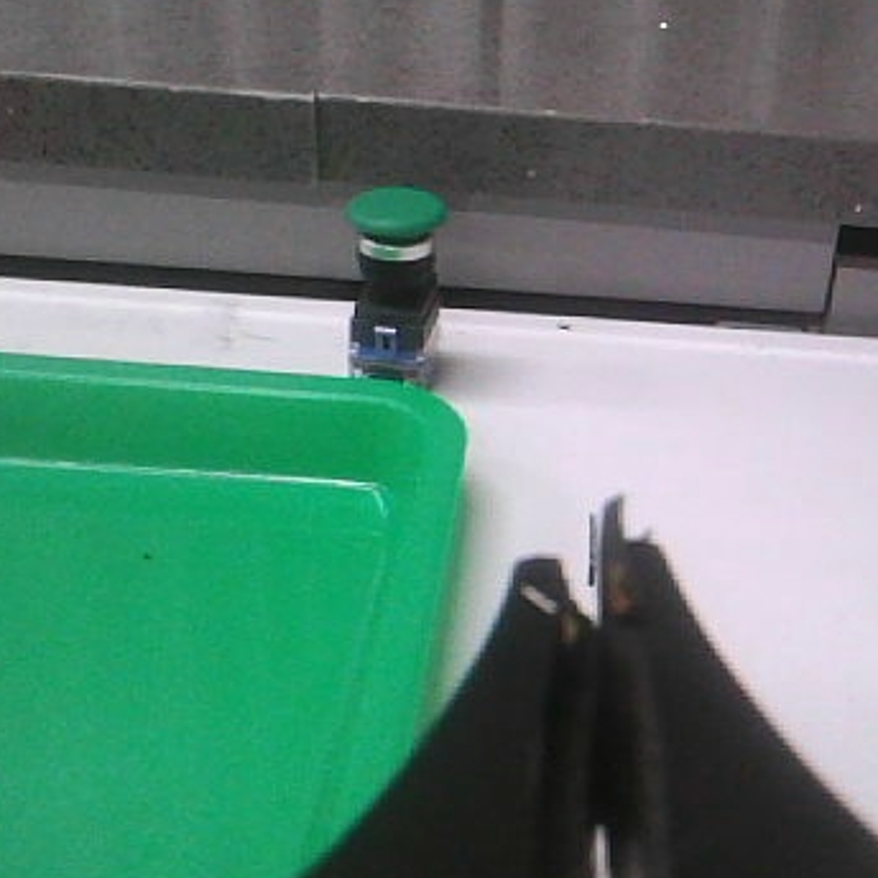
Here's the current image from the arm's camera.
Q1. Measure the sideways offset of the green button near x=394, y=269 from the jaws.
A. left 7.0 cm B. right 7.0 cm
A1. A

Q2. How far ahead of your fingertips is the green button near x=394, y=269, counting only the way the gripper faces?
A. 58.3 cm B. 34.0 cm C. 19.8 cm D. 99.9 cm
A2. B

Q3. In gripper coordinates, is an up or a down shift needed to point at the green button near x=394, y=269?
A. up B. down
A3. B

